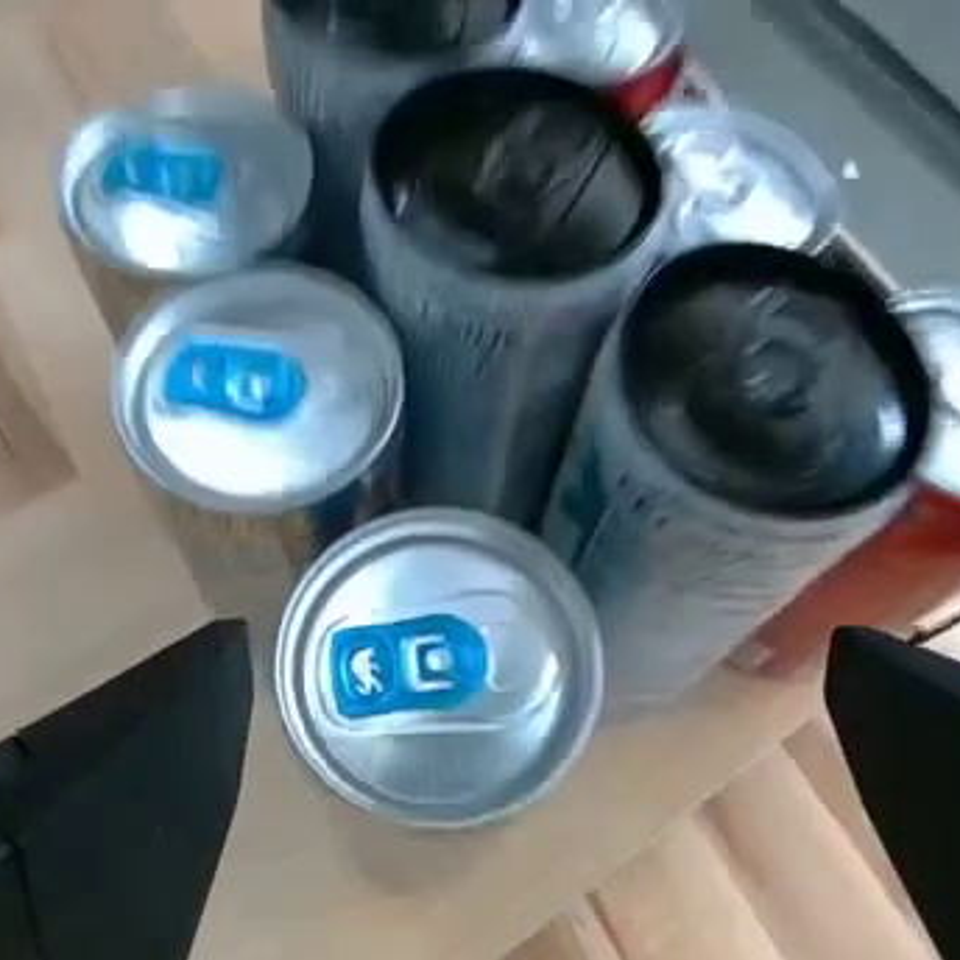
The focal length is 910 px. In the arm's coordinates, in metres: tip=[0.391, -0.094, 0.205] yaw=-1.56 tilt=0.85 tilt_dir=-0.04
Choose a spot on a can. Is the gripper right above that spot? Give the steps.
Can: at (439, 651)
Where the gripper would land: (530, 734)
Error right in the picture ≈ -0.015 m
Error up in the picture ≈ 0.011 m
Picture right, in the arm's axes = (cos(yaw), sin(yaw)) = (cos(-1.56), sin(-1.56)) = (0.011, -1.000)
Picture up, in the arm's axes = (-sin(yaw), cos(yaw)) = (1.000, 0.011)
Move = error right × picture right + error up × picture up = -0.015 × (0.011, -1.000) + 0.011 × (1.000, 0.011) = (0.011, 0.015) m
Goal = tip + move = (0.391, -0.094) + (0.011, 0.015) = (0.402, -0.079) m
Length of the move = √(0.011² + 0.015²) = 0.019 m
Lined up (within 0.02 m)? 0.019 < 0.02, so yes
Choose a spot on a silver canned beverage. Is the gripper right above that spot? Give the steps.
Silver canned beverage: at (512, 207)
Where the gripper would land: (530, 734)
Error right in the picture ≈ -0.004 m
Error up in the picture ≈ 0.087 m
Picture right, in the arm's axes = (cos(yaw), sin(yaw)) = (cos(-1.56), sin(-1.56)) = (0.011, -1.000)
Picture up, in the arm's axes = (-sin(yaw), cos(yaw)) = (1.000, 0.011)
Move = error right × picture right + error up × picture up = -0.004 × (0.011, -1.000) + 0.087 × (1.000, 0.011) = (0.087, 0.005) m
Goal = tip + move = (0.391, -0.094) + (0.087, 0.005) = (0.478, -0.089) m
Length of the move = √(0.087² + 0.005²) = 0.087 m
Lined up (within 0.02 m)? 0.087 ≥ 0.02, so no
